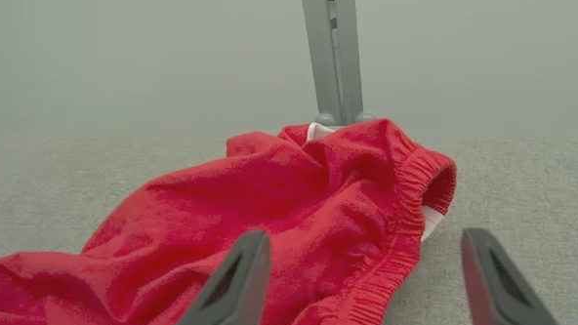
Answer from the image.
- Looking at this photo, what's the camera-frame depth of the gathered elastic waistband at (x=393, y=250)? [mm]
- Approximately 227 mm.
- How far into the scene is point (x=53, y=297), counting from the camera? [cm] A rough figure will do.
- Approximately 24 cm.
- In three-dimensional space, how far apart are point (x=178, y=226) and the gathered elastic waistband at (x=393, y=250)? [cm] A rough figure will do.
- Approximately 10 cm.
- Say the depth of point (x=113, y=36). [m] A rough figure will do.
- Approximately 0.87 m.
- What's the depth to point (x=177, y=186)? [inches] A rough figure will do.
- Approximately 9 in.
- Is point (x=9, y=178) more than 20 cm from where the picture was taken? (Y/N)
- Y.
